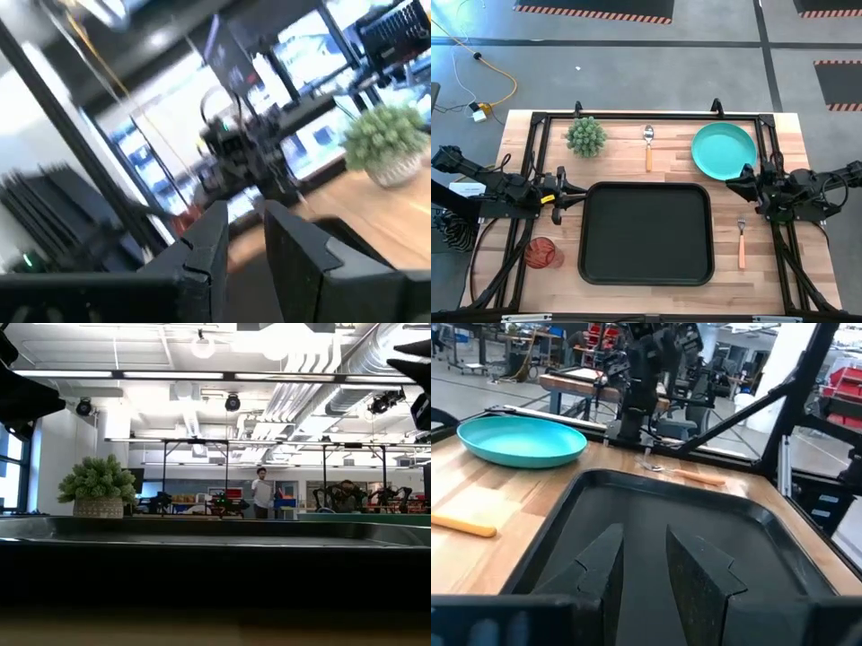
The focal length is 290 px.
Relative to where the jaws point in the wrist view, the tray seen at column 645, row 558 is 6.1 inches down.
